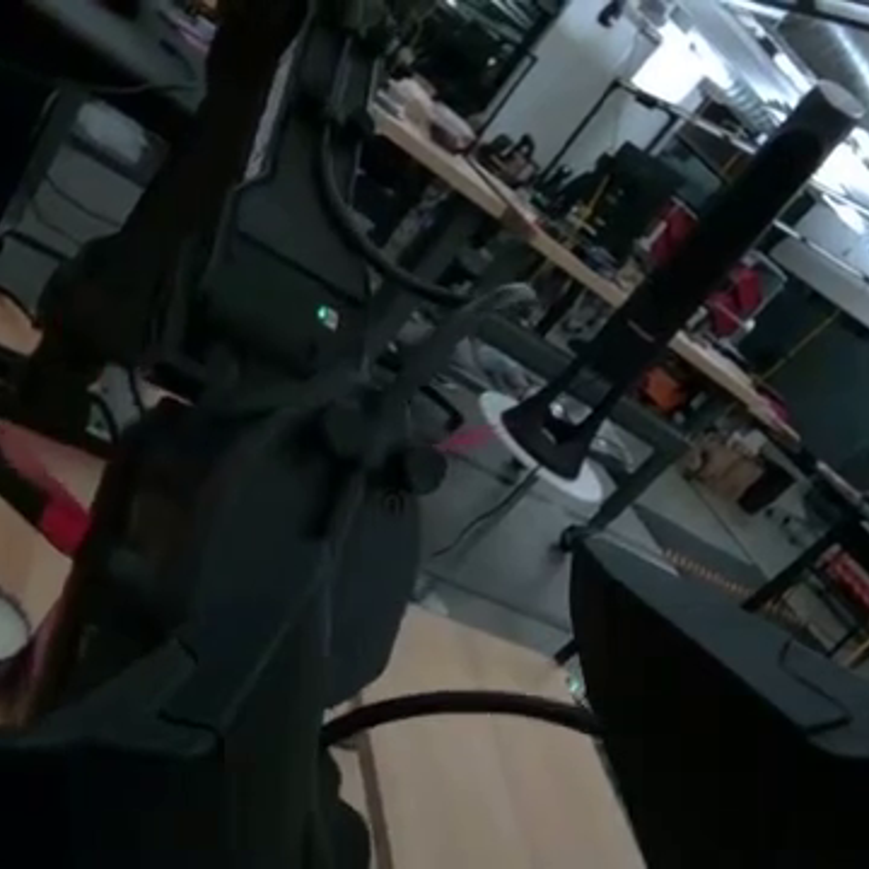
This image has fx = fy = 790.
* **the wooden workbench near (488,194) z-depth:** 2.57 metres.
